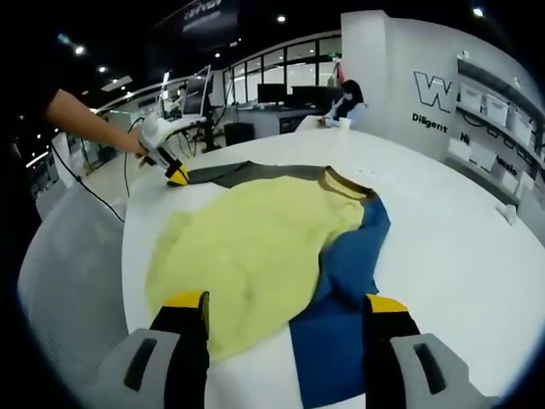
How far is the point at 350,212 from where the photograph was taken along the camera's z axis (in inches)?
10.72

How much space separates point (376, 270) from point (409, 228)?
0.13 m

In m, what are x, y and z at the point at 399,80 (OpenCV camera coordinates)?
(1.598, -1.805, 1.550)

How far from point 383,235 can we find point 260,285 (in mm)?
192

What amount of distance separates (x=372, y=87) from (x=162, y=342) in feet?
9.34

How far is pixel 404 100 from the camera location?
166.3cm

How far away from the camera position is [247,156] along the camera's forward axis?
22.11 inches

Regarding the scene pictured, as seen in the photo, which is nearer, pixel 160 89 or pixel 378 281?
pixel 378 281

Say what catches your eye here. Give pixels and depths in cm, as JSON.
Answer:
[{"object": "sweatshirt", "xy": [255, 256], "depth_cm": 23.5}]

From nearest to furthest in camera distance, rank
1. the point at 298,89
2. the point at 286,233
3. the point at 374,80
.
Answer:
the point at 286,233 < the point at 374,80 < the point at 298,89

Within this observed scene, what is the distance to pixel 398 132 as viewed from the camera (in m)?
1.97

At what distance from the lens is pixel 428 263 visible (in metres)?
0.20

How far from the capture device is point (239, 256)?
0.23 metres

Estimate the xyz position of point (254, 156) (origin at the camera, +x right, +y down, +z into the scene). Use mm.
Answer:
(-91, -184, 561)

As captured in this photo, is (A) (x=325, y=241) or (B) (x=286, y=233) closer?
(A) (x=325, y=241)

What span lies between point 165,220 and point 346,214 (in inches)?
13.04

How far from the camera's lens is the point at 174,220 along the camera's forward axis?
29.6cm

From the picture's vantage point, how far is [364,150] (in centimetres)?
63.3
